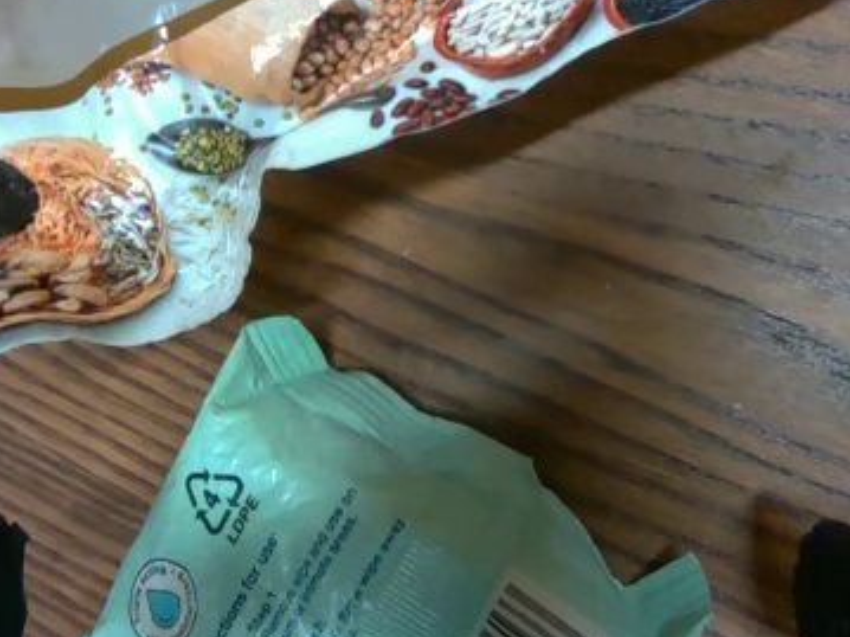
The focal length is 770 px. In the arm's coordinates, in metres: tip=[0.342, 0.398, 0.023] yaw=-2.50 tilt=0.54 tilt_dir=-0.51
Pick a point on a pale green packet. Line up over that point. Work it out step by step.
Pale green packet: at (368, 567)
Spot straight below the gripper: (443, 538)
Gap right in the picture ≈ -0.010 m
Gap up in the picture ≈ -0.004 m
Picture right, in the arm's axes = (cos(yaw), sin(yaw)) = (cos(-2.50), sin(-2.50)) = (-0.801, -0.598)
Picture up, in the arm's axes = (-sin(yaw), cos(yaw)) = (0.598, -0.801)
Move = gap right * picture right + gap up * picture up = -0.010 * (-0.801, -0.598) + (-0.004) * (0.598, -0.801) = (0.006, 0.009) m
New position = tip + move = (0.342, 0.398) + (0.006, 0.009) = (0.348, 0.407) m
Distance to move = sqrt(0.006^2 + 0.009^2) = 0.011 m
Lined up already (within 0.02 m)? 0.011 < 0.02, so yes
